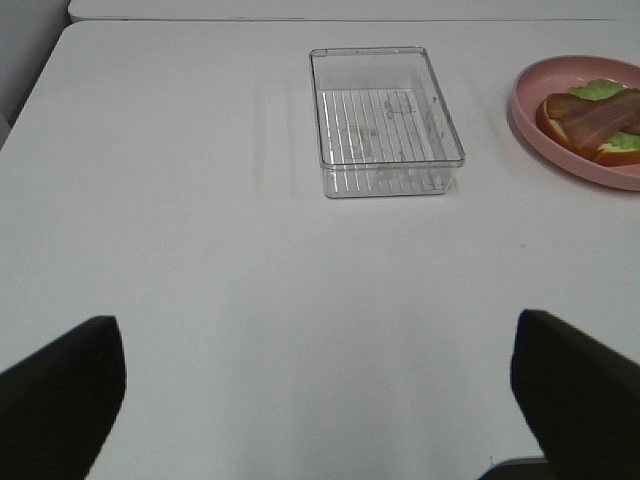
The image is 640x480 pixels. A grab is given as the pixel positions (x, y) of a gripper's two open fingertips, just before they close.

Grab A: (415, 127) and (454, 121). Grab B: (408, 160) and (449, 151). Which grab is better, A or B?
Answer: A

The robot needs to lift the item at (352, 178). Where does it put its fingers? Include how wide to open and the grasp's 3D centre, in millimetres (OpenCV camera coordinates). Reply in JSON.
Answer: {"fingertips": [[411, 120], [454, 114]], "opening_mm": 50, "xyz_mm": [124, -109, 536]}

